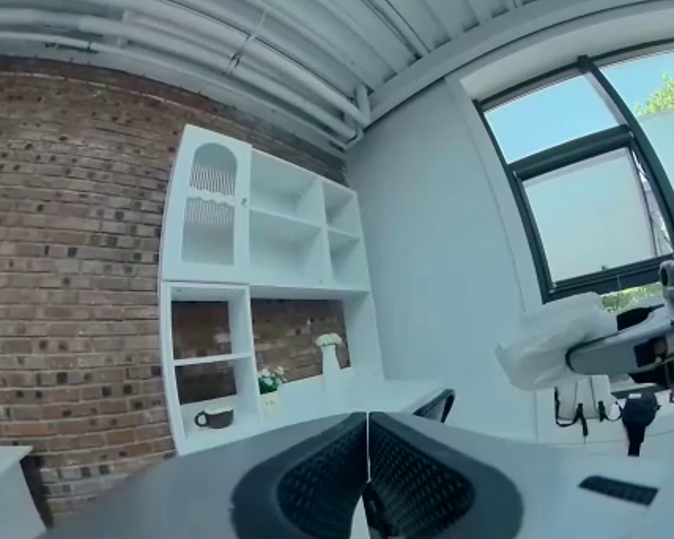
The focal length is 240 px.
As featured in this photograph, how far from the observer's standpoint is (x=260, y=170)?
1166 mm

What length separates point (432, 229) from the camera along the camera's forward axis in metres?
1.388

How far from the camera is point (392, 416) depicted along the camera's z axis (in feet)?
0.299

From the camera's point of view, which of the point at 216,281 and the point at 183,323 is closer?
the point at 216,281

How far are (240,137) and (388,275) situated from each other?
1.303 m

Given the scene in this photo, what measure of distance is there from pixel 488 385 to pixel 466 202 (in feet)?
3.421

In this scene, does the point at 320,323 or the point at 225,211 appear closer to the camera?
the point at 225,211

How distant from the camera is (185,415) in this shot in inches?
28.49

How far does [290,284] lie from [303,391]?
0.538 m

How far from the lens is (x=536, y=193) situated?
121.9 centimetres

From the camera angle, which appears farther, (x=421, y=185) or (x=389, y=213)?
(x=389, y=213)

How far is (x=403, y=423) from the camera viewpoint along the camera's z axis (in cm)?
8.5

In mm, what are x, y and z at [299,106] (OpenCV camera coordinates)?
(-261, -1077, 1444)

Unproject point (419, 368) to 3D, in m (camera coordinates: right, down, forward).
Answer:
(0.506, 0.607, 1.326)

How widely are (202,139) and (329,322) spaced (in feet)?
3.789

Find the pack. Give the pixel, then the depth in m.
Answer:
[556, 342], 0.153 m

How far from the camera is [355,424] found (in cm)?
8.9

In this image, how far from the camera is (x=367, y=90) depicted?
69.09 inches
